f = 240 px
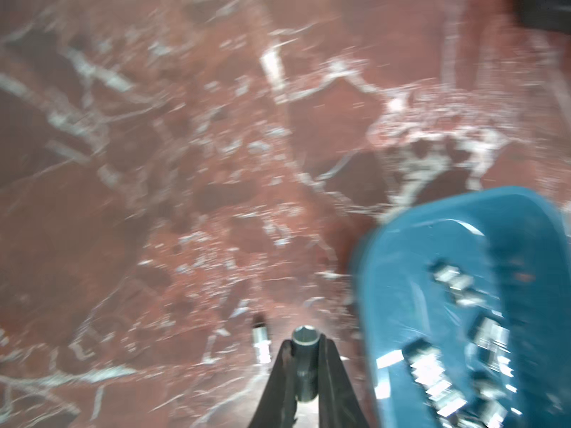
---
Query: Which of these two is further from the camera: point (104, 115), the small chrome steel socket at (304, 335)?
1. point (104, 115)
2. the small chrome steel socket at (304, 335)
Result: 1
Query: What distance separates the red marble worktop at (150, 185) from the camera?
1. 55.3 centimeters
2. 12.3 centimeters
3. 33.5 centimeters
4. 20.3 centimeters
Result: 4
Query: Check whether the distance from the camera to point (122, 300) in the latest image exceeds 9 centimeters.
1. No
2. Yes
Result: 2
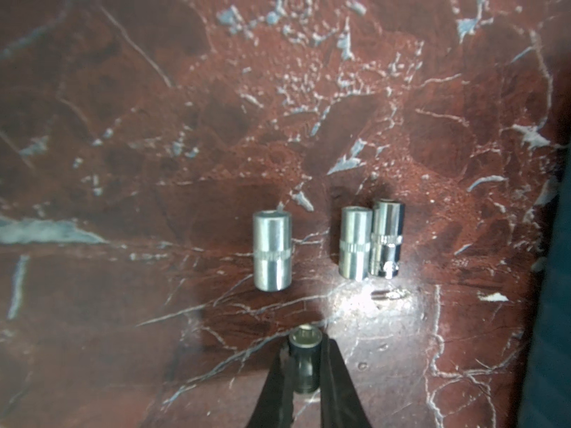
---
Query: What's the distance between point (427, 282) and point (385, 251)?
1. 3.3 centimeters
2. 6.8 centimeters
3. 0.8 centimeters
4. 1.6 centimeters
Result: 1
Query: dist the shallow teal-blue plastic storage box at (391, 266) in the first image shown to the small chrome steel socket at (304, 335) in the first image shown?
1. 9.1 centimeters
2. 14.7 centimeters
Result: 2
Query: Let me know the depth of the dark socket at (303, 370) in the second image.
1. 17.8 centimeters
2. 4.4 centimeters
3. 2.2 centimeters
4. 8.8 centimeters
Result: 4
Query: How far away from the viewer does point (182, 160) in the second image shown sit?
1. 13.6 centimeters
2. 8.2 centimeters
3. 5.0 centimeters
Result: 2
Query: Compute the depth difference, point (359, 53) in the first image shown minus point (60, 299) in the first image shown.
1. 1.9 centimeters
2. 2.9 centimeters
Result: 2
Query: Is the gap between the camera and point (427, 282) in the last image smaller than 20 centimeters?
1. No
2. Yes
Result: 2
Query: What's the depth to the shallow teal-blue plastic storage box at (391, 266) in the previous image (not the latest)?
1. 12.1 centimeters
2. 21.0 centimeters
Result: 2
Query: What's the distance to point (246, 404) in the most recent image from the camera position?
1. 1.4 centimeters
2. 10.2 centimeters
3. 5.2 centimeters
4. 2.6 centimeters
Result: 2
